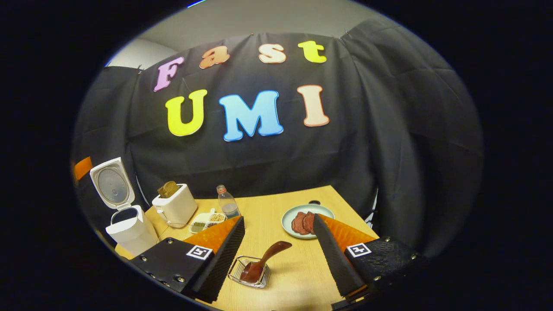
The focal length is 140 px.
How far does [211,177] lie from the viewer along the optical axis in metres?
0.77

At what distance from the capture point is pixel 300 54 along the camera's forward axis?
725 mm

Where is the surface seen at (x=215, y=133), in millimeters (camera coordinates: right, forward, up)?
(-354, 733, 164)

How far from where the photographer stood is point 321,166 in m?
0.78

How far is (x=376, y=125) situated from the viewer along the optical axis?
65.8 centimetres

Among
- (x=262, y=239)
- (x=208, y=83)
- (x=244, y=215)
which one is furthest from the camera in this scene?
(x=208, y=83)

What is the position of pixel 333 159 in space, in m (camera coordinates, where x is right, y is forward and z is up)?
(0.332, 0.779, -0.008)

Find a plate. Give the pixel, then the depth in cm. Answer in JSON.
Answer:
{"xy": [290, 217], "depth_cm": 50.3}

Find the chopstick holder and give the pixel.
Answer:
[265, 279]

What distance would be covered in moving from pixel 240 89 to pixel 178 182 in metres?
0.78

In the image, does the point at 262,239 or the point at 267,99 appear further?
the point at 267,99

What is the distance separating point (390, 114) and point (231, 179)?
1057 mm

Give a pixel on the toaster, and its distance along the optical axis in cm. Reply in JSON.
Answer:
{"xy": [175, 206], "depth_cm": 43.6}

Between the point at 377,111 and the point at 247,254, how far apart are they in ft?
3.38

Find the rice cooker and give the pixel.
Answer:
(129, 229)

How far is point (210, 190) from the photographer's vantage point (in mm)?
784

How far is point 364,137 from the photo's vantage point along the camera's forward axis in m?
0.74

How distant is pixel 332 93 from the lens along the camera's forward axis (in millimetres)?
747

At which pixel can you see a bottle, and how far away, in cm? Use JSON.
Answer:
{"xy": [227, 203], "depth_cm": 42.3}

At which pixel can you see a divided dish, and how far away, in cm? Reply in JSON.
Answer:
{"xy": [207, 219], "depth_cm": 51.9}

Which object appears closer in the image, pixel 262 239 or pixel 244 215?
pixel 262 239

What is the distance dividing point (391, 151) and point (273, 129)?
27.71 inches

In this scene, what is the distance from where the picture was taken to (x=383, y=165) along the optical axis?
0.64m
